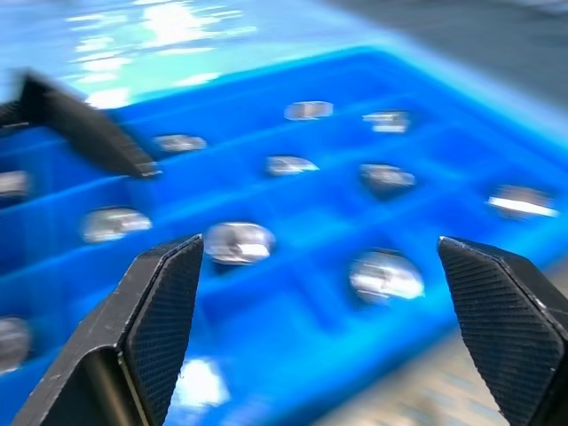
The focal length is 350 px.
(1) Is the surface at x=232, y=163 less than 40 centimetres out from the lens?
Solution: yes
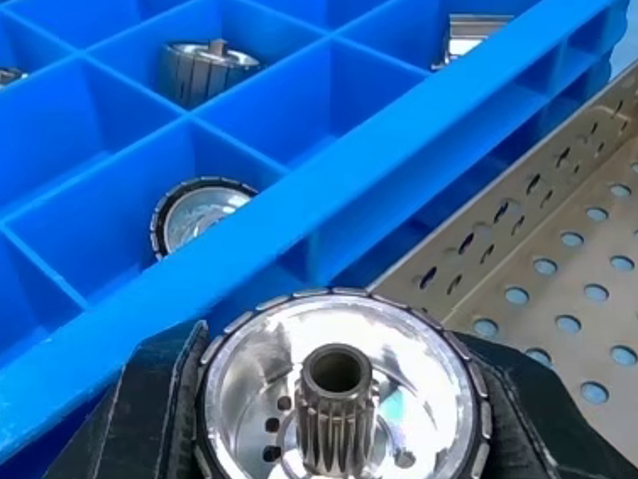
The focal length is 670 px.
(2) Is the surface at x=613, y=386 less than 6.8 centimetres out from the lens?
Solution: no
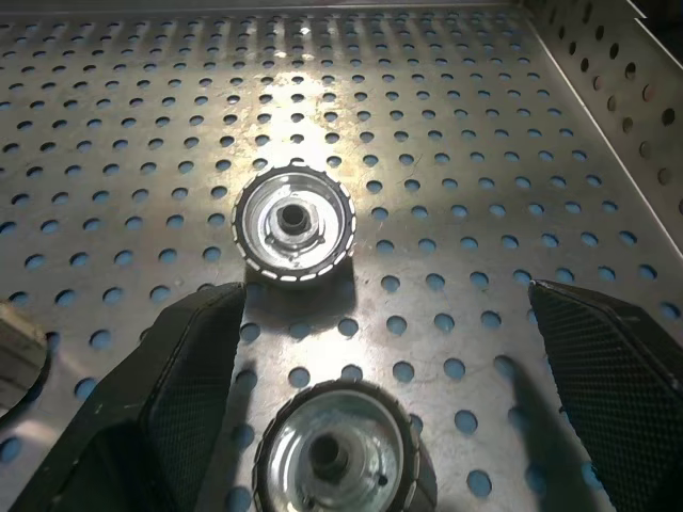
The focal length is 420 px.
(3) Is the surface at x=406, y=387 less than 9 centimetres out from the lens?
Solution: no
